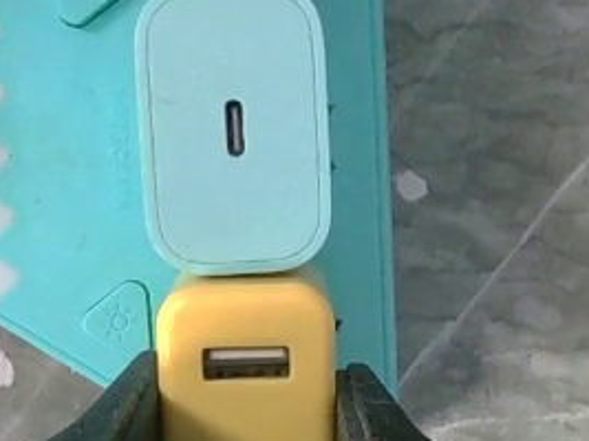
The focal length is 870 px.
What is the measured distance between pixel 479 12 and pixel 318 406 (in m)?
0.10

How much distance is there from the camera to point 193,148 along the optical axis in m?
0.13

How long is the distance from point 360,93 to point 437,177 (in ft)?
0.13

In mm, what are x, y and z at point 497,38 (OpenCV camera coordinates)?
(43, -39, 187)

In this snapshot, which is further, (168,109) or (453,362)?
(453,362)

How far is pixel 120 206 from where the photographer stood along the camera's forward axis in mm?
166

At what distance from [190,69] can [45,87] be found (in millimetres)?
51

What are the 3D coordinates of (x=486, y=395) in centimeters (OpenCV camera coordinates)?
(4.4, 4.0, 19.6)

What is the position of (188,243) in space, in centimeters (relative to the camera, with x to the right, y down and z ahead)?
(-1.5, 0.3, 12.7)

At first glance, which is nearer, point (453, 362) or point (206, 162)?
point (206, 162)

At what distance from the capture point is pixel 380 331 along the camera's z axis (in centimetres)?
16.8

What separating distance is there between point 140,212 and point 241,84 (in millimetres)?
49

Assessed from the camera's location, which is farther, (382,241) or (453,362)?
(453,362)

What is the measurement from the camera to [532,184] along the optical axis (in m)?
0.19

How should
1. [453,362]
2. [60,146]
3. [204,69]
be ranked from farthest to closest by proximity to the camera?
[453,362] > [60,146] > [204,69]

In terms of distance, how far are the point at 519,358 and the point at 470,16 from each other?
76 mm

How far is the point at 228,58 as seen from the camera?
125 millimetres

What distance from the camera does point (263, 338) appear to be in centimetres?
12.5

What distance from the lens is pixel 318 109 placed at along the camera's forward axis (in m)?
0.12

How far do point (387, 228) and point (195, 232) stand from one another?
0.05m

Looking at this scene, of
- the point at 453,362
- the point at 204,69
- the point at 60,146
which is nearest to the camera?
the point at 204,69

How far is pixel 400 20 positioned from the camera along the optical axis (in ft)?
0.64

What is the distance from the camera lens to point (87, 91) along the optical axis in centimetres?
16.4
